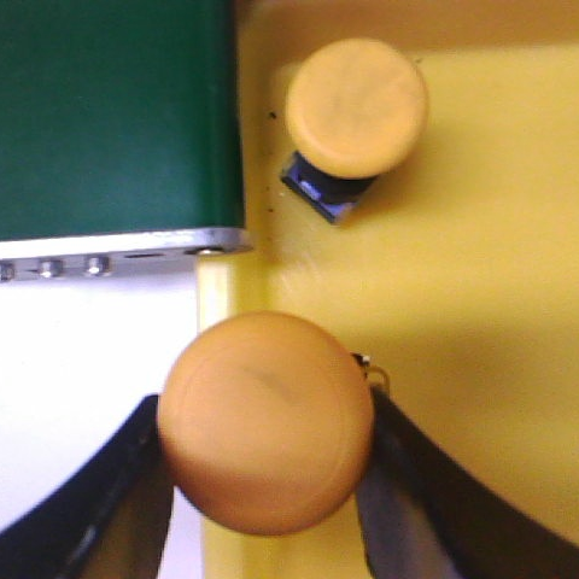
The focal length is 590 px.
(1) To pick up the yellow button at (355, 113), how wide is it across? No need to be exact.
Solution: 4 cm
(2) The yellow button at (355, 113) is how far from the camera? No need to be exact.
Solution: 16 cm
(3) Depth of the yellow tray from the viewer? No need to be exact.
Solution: 23 cm
